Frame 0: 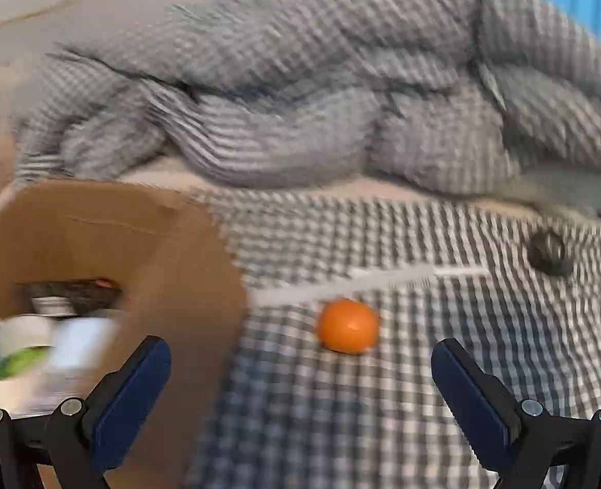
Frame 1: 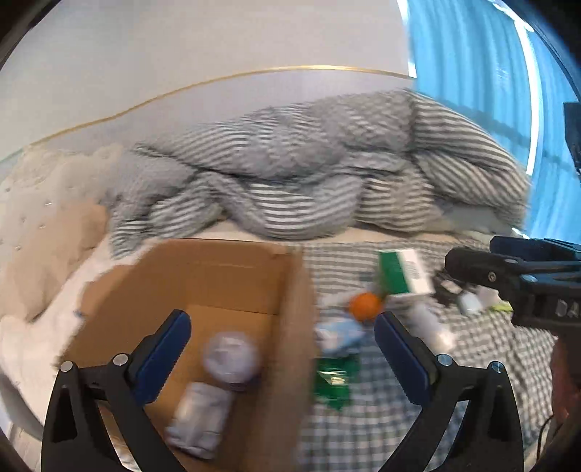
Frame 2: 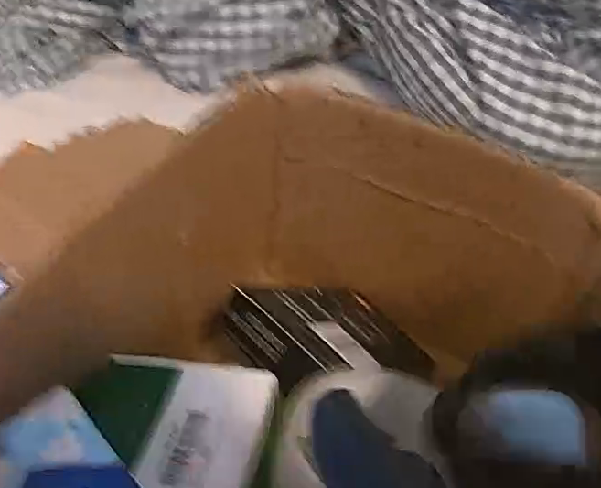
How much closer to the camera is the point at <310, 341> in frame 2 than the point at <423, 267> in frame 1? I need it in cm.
6.9 centimeters.
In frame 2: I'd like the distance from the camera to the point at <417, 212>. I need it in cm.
About 30.6 centimeters.
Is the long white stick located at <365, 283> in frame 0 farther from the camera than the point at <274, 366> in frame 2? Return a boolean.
True
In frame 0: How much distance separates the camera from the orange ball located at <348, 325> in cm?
About 26.0 centimeters.
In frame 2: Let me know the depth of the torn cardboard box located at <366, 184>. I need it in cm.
About 31.0 centimeters.
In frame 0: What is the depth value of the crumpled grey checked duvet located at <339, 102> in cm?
About 40.6 centimeters.
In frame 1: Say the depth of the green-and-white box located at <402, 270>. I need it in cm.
About 31.9 centimeters.
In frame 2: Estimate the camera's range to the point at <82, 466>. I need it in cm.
About 15.7 centimeters.
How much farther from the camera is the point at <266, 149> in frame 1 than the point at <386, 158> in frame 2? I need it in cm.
21.0 centimeters.
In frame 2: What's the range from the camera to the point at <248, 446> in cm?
About 18.2 centimeters.
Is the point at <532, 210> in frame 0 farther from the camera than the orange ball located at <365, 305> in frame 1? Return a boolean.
True
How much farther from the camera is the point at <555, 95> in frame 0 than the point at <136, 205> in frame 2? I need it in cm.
5.2 centimeters.
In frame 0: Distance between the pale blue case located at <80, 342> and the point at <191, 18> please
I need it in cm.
About 50.9 centimeters.
